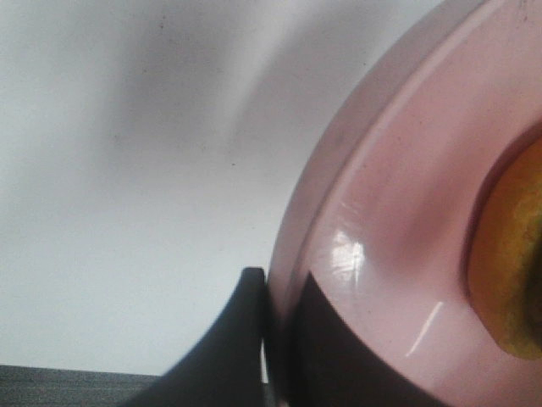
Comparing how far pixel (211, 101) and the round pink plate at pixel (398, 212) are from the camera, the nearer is the round pink plate at pixel (398, 212).
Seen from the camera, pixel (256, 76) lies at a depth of 204 mm.
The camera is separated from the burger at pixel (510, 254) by 129 mm.
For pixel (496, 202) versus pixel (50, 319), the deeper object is pixel (50, 319).
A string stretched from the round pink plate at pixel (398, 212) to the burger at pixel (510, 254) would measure 41 mm.
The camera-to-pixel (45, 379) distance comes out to 205 mm.
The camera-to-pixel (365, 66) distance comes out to 236 mm.
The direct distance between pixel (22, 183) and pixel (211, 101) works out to 85 mm.
